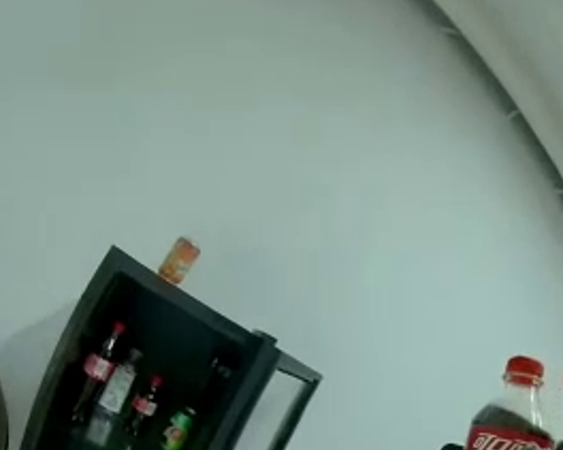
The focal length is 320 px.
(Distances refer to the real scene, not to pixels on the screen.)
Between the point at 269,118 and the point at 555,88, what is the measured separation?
1.53 meters

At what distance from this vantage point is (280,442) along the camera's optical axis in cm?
82.7

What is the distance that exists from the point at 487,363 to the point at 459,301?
14.36 inches

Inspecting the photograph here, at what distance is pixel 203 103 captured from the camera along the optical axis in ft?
3.84

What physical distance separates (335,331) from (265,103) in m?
0.83

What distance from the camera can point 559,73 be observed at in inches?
53.60

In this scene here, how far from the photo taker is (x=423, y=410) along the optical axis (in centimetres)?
106.3

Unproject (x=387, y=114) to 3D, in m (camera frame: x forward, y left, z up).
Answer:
(1.347, -0.396, 0.474)

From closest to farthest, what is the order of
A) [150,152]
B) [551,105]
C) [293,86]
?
1. [150,152]
2. [293,86]
3. [551,105]

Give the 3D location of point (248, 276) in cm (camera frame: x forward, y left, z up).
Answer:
(106.6, 10.6, -15.5)

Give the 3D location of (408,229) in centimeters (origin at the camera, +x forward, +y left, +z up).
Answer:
(124.8, -48.7, 0.2)

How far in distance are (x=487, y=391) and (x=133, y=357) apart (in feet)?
4.75

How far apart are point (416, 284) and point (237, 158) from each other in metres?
0.79

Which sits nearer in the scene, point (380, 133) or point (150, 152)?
point (150, 152)

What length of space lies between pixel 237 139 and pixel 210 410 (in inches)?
32.56

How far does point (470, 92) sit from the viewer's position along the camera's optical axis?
1.53m

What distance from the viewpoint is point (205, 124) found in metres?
1.16

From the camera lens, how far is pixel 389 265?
118.9 cm

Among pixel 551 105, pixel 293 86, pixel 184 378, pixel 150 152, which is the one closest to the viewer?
pixel 184 378

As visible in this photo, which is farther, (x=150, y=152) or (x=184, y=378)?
(x=150, y=152)

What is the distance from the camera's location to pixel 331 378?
1.03 meters

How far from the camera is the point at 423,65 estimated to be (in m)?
1.47

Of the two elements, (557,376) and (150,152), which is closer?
(150,152)
